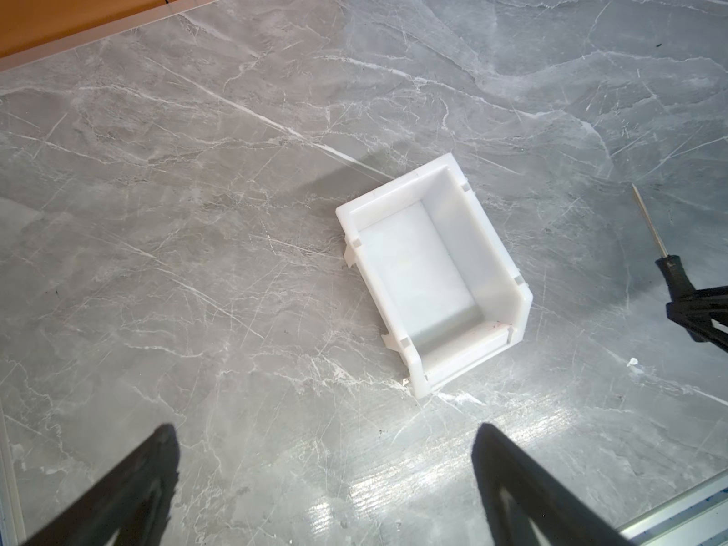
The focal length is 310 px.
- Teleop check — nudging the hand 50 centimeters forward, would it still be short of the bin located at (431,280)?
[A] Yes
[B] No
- [B] No
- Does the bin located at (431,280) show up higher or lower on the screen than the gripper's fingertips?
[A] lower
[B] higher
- [B] higher
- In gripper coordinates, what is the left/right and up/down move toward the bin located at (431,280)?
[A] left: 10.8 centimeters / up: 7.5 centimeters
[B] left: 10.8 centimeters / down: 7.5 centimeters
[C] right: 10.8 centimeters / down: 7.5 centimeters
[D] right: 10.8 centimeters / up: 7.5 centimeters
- [C] right: 10.8 centimeters / down: 7.5 centimeters
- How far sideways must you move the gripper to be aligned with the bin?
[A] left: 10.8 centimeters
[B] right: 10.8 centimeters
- [B] right: 10.8 centimeters
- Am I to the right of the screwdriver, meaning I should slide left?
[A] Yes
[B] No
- [B] No
